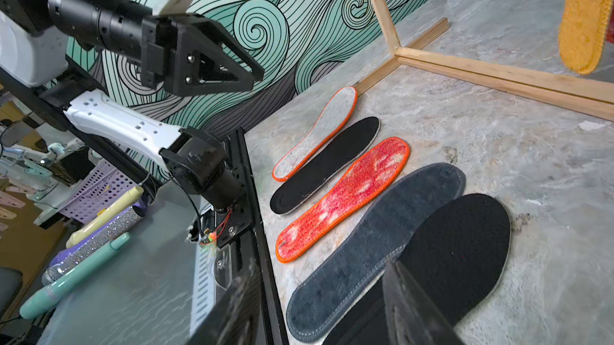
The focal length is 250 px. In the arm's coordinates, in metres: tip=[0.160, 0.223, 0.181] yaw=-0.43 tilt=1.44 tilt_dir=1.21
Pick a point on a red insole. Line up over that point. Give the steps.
Red insole: at (372, 173)
Spot straight below the gripper: below the picture
Gap right in the picture: about 0.000 m
Gap up in the picture: about 0.244 m
Picture right, in the arm's axes = (cos(yaw), sin(yaw)) = (cos(-0.43), sin(-0.43)) = (0.909, -0.417)
Picture up, in the arm's axes = (-sin(yaw), cos(yaw)) = (0.417, 0.909)
Move = gap right * picture right + gap up * picture up = 0.000 * (0.909, -0.417) + 0.244 * (0.417, 0.909) = (0.102, 0.222) m
New position = tip + move = (0.160, 0.223) + (0.102, 0.222) = (0.262, 0.445) m
Distance to move = sqrt(0.102^2 + 0.222^2) = 0.244 m
Lined up before the move (within 0.02 m)? 0.244 >= 0.02, so no
